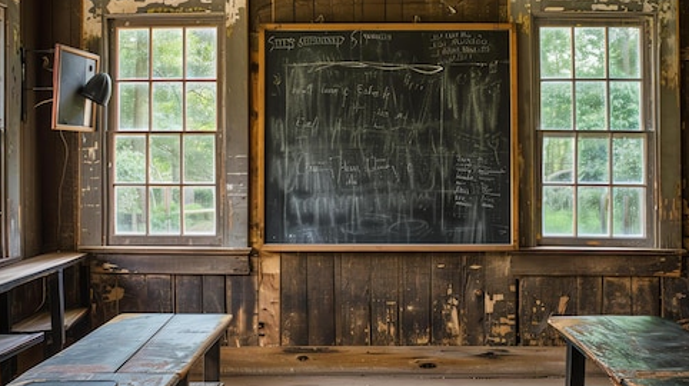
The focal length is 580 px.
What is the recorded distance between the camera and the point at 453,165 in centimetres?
374

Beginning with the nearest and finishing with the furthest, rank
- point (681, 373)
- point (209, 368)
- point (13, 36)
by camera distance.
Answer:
point (681, 373)
point (209, 368)
point (13, 36)

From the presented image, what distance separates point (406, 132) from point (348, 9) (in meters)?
0.90

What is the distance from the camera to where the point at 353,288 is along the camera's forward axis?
384cm

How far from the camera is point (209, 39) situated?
3864 millimetres

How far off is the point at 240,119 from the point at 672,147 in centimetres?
282

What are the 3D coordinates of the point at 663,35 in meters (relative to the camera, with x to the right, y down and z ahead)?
(2.09, -1.03, 3.67)

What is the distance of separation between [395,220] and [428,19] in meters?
1.35

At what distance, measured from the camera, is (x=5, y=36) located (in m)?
3.51

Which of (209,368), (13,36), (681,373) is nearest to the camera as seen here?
(681,373)

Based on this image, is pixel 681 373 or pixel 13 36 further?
pixel 13 36

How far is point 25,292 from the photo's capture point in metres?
3.67

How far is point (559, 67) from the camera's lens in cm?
375

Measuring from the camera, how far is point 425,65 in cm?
374

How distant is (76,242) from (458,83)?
8.96 ft

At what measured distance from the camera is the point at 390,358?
12.6 ft

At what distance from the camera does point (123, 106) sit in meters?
3.91

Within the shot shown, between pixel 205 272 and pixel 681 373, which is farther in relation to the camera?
pixel 205 272

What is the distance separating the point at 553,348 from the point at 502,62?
6.26ft

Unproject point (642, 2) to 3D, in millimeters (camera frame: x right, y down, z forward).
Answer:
(1951, -1248, 3669)

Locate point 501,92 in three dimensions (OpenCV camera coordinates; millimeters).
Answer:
(1024, -659, 3717)

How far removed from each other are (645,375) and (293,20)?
289 cm
